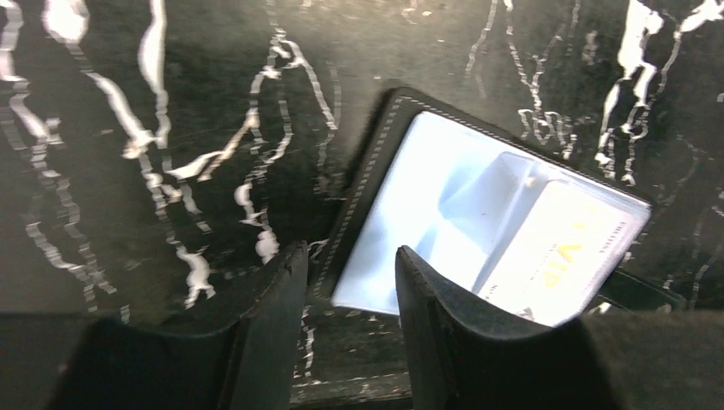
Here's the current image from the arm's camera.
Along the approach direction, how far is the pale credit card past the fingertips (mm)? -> approx. 20 mm
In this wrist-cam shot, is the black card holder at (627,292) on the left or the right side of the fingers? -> right
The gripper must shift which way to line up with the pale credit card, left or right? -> right
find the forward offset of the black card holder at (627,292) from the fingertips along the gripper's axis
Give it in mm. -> approx. 12 mm
